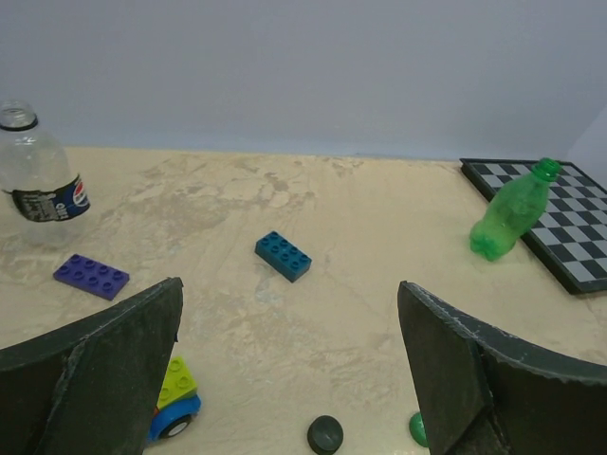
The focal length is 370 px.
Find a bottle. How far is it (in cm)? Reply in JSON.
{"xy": [517, 206], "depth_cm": 47.7}
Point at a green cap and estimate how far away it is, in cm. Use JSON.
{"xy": [546, 170], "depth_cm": 45.2}
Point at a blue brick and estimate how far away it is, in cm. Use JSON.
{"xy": [289, 261], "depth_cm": 43.4}
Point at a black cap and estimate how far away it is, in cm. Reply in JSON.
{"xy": [325, 431], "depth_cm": 31.4}
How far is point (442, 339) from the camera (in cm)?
10.2
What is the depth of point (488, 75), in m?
0.66
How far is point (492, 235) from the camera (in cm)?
51.7
